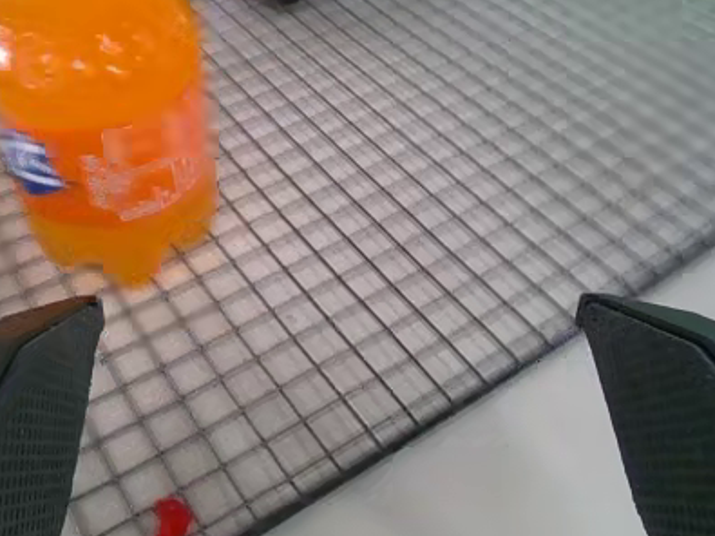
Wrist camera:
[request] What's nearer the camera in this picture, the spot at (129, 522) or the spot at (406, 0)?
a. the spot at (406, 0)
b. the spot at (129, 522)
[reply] b.
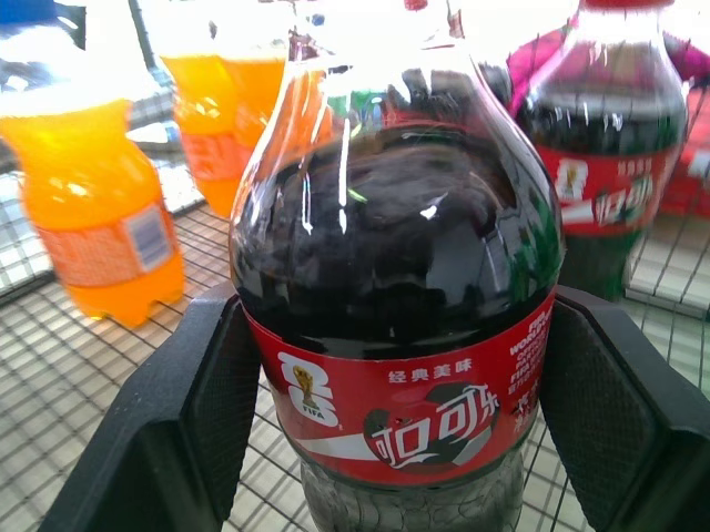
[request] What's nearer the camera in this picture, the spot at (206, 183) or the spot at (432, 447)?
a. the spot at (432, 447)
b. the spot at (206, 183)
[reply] a.
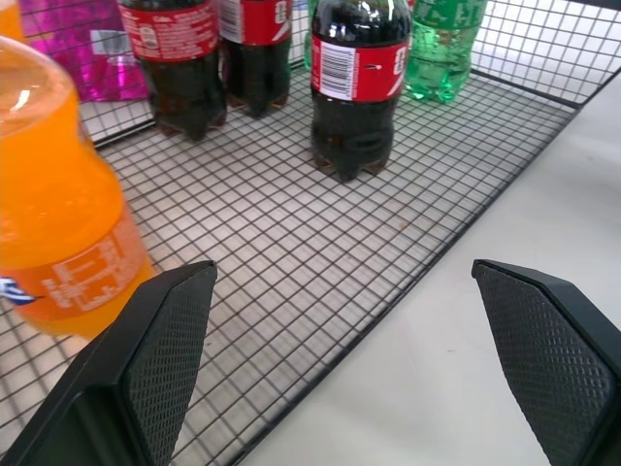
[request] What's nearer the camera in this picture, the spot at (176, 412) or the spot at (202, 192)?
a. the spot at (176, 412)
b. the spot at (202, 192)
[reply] a.
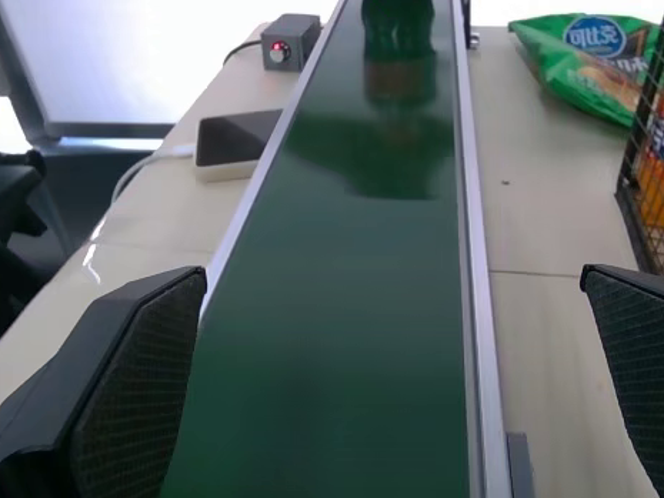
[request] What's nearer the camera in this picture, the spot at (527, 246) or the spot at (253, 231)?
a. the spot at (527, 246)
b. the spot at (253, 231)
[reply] b.
